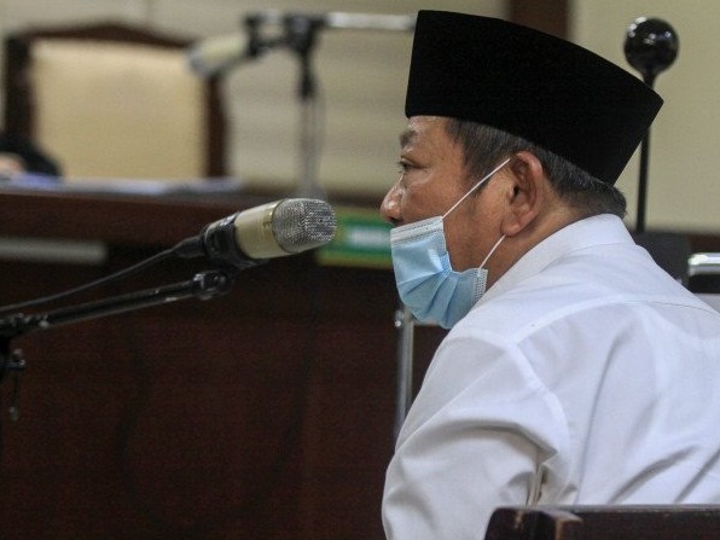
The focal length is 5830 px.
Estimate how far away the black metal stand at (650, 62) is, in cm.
510.2
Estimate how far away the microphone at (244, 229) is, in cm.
475.7
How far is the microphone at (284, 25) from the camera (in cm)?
691.2
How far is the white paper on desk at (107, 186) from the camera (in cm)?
580.3
